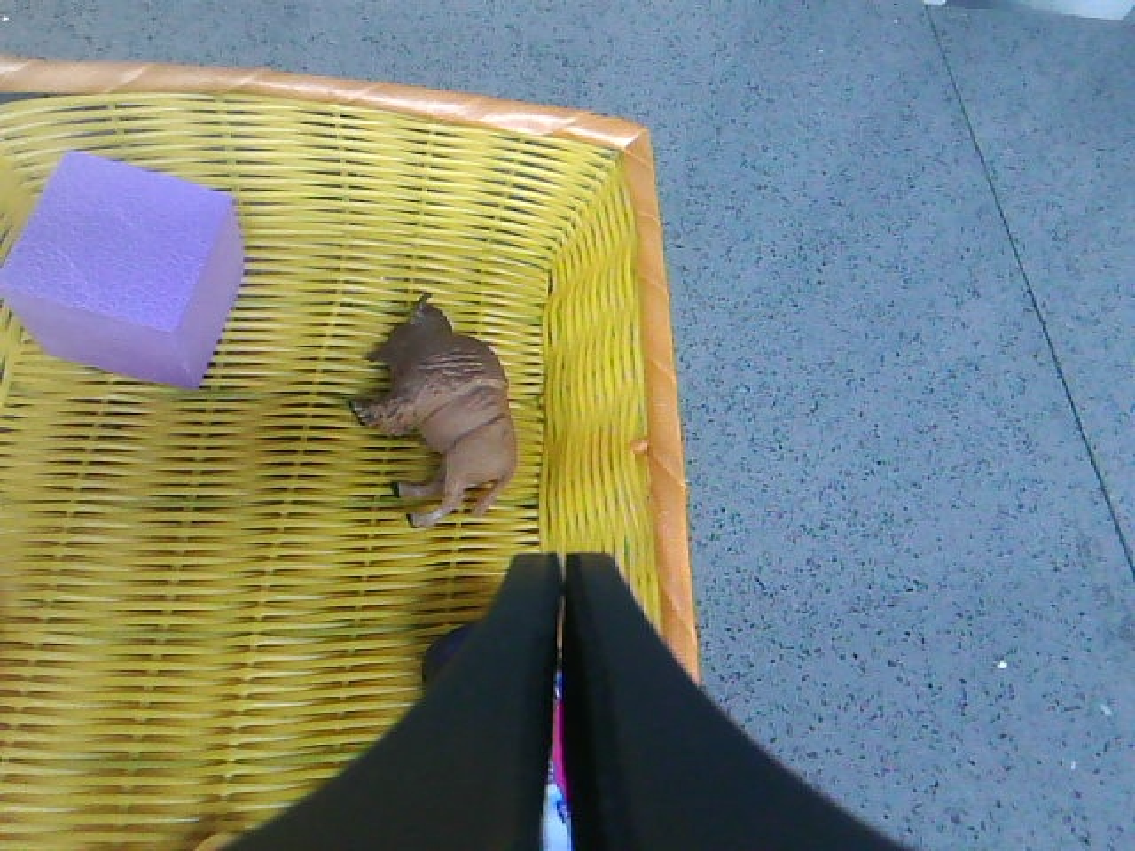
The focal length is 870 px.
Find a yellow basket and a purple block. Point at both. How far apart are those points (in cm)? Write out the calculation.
Yellow basket: pixel (222, 598), depth ≈ 32.7 cm
Purple block: pixel (119, 275), depth ≈ 30.8 cm
Gap in the image plane ≈ 12.0 cm
Depth gap = 32.7 - 30.8 = 1.9 cm
Straight-line distance = √(gap in the image plane² + depth gap²) = √(12.0² + 1.9²) = 12.1 cm
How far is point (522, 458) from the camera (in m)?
0.364
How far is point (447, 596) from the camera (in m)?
0.339
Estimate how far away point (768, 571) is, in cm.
37.2
